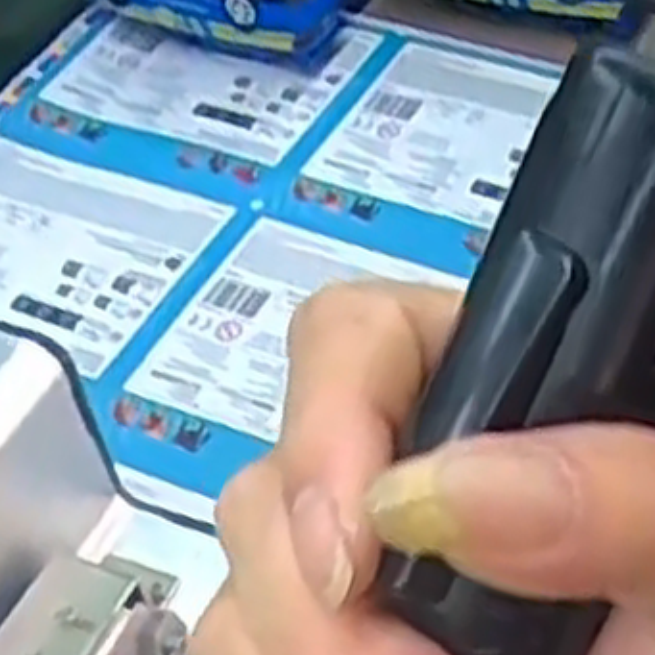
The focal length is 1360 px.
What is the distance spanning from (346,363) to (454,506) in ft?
0.14

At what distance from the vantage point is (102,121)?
2.248ft

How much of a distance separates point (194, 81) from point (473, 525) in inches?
22.21

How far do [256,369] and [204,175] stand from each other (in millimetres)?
130

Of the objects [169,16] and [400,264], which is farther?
[169,16]

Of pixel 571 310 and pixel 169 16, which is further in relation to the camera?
pixel 169 16

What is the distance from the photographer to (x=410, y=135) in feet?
2.11

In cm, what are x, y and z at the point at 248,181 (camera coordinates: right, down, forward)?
(-3.5, -6.5, 63.7)

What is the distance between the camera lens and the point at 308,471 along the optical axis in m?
0.19

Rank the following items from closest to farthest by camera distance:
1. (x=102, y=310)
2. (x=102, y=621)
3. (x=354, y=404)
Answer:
1. (x=354, y=404)
2. (x=102, y=621)
3. (x=102, y=310)

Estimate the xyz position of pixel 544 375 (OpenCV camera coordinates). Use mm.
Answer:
(29, 6, 180)

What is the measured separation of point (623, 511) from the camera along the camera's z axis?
0.533ft

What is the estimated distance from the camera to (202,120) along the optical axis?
0.67 metres

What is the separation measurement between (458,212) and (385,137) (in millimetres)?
61

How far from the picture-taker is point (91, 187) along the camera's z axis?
0.64 meters

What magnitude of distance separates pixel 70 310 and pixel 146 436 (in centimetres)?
8.4

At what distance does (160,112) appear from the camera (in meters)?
0.69

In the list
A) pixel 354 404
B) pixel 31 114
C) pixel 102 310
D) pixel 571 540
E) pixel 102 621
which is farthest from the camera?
pixel 31 114

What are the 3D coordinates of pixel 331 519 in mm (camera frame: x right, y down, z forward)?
(0, 26, 182)

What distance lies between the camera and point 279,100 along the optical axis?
0.68 m

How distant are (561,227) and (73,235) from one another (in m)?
0.47

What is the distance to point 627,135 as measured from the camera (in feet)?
0.56
